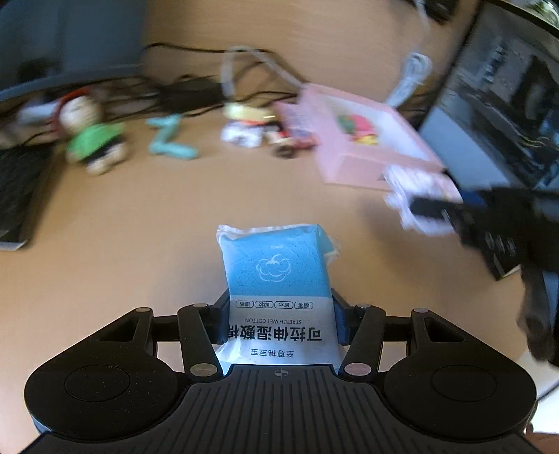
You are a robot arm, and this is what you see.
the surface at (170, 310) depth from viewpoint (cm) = 18.3
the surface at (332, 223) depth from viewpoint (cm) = 28.8
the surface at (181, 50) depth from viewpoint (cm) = 34.3
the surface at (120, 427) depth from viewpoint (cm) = 3.5
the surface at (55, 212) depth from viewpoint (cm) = 19.4
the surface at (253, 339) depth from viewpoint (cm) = 10.8
